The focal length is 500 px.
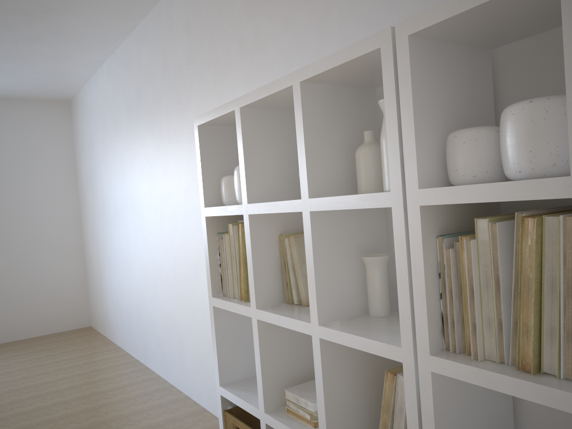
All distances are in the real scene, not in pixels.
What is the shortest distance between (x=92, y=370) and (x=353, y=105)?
375 centimetres

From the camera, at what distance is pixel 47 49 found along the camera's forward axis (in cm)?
419

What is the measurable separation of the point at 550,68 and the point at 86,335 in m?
5.60

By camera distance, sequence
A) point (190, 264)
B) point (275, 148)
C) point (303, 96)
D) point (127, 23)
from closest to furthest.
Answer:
1. point (303, 96)
2. point (275, 148)
3. point (190, 264)
4. point (127, 23)

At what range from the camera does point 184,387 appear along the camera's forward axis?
3.65 meters

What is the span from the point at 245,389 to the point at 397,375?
35.8 inches

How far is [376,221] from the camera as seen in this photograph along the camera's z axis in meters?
1.74

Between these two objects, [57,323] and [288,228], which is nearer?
[288,228]

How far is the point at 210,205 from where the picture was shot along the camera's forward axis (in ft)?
7.39

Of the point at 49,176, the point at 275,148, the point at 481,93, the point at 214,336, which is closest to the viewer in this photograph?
the point at 481,93

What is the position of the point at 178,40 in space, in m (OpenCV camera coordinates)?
(-0.69, -1.17, 3.19)

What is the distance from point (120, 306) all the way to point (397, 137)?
4290 millimetres

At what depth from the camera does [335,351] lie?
163cm

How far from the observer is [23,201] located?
5789 mm

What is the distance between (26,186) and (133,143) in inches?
95.7

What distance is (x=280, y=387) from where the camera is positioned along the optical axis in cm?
198

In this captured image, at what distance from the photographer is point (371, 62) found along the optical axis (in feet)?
4.58

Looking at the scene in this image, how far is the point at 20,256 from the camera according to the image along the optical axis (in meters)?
5.77

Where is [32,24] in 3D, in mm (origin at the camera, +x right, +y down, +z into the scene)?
(-1851, -1447, 3620)

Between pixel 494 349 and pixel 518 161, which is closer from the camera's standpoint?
pixel 518 161

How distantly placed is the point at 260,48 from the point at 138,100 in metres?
1.89

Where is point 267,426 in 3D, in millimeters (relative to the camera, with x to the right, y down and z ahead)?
(-71, 801, 1944)
